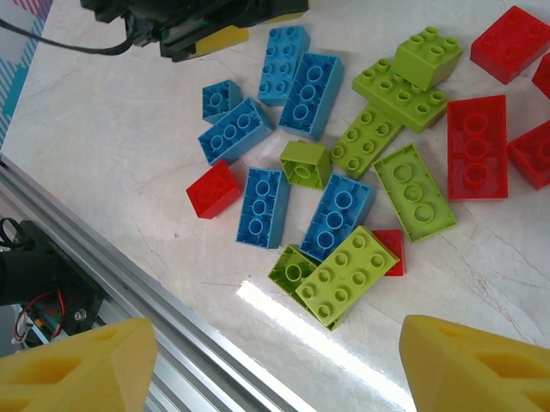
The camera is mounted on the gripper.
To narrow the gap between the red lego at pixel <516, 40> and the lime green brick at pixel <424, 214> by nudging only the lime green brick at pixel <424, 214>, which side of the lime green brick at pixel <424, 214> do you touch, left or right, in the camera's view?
left
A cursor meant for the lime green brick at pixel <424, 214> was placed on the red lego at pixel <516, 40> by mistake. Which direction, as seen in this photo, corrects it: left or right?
left
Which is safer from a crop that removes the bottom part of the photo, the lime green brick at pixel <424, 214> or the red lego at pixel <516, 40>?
the red lego
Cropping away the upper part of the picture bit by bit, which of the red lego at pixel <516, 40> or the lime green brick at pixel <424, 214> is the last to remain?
the lime green brick
